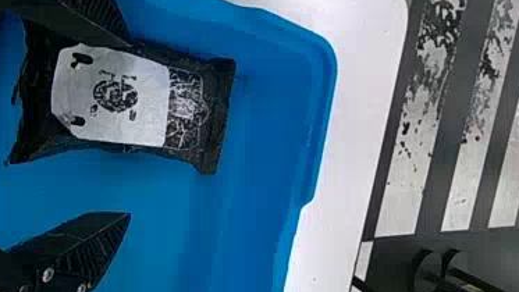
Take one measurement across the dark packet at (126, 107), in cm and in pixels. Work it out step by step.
Actual size ~ 12.8 cm
Edge pixels: (15, 91), (225, 122)
Apparent size = sqrt((225 - 15)**2 + (122 - 91)**2) = 212 px
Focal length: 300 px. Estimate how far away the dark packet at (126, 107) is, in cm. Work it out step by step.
Distance = focal length * actual size / apparent size = 300 * 12.8 / 212 = 18.1 cm
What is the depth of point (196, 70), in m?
0.21
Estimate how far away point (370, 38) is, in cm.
33.7
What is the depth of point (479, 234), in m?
2.36
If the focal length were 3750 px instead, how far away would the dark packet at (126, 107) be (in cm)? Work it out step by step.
Distance = focal length * actual size / apparent size = 3750 * 12.8 / 212 = 226.4 cm
